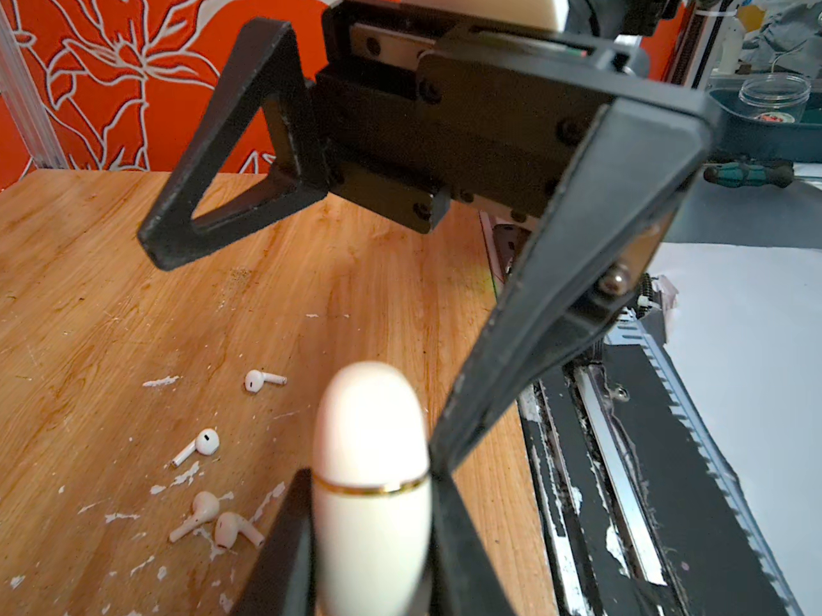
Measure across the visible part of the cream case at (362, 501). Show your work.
Real size ≈ 2.0 cm
Edges: (312, 501), (431, 501)
Size in pixels = 431 - 312 = 119 px
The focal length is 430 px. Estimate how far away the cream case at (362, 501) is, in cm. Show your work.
Depth = focal length · real size / size in pixels = 430 · 2.0 / 119 = 7.2 cm
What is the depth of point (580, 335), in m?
0.115
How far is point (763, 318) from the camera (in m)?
0.400
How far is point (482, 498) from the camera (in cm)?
28.0
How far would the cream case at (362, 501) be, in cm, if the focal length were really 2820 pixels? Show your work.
Depth = focal length · real size / size in pixels = 2820 · 2.0 / 119 = 47.4 cm
